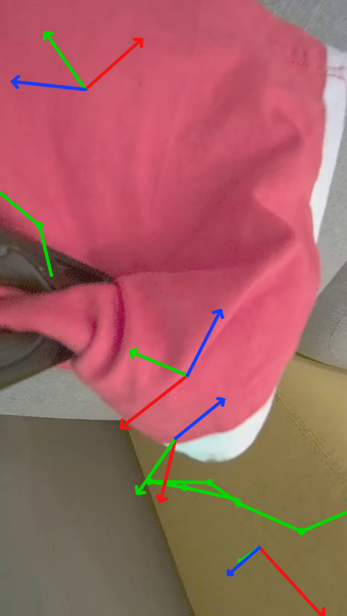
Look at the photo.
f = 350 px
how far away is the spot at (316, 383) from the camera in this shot approx. 50.9 cm
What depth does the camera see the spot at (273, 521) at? approx. 39.3 cm
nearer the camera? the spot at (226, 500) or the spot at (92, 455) the spot at (226, 500)
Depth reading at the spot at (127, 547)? approx. 49.9 cm
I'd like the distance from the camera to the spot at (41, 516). approx. 46.6 cm
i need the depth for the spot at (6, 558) approx. 48.6 cm
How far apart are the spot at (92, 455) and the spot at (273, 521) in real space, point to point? approx. 31.2 cm
